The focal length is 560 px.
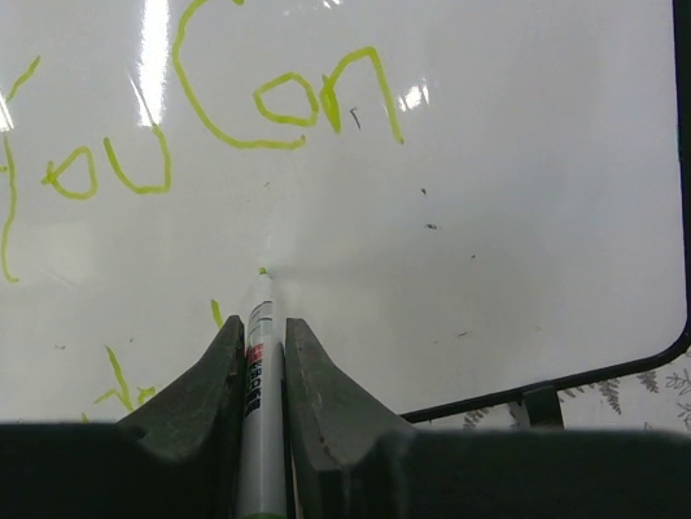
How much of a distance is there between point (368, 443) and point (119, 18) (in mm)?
161

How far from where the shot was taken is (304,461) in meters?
0.07

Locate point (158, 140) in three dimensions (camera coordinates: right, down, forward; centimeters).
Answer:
(-6.5, -4.2, 19.0)

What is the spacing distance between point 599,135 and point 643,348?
0.09 metres

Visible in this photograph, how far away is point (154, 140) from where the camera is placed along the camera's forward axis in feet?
0.62

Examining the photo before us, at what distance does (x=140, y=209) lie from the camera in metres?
0.20

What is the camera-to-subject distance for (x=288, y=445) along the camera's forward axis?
0.323ft

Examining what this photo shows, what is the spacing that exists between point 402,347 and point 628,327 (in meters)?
0.09

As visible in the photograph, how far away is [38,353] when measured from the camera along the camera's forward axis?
218mm

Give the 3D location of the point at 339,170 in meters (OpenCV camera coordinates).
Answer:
(-0.003, -0.031, 0.199)

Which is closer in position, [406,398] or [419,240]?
[419,240]

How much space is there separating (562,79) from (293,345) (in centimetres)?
13.3

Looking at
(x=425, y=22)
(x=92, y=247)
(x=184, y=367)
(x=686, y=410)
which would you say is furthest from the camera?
(x=686, y=410)

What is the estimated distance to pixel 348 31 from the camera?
0.18m

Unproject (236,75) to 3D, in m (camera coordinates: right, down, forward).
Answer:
(-0.036, -0.061, 0.184)

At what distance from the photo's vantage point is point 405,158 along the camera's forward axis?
0.20 metres

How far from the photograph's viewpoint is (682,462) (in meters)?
0.04

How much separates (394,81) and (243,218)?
7.0 cm

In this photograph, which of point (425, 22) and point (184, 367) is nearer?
point (425, 22)

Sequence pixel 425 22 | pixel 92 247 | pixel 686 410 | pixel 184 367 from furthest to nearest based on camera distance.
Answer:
pixel 686 410 > pixel 184 367 > pixel 92 247 > pixel 425 22

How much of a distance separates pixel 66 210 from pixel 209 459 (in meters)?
0.17

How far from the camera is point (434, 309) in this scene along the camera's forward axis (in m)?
0.22

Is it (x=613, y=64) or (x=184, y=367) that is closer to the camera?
(x=613, y=64)
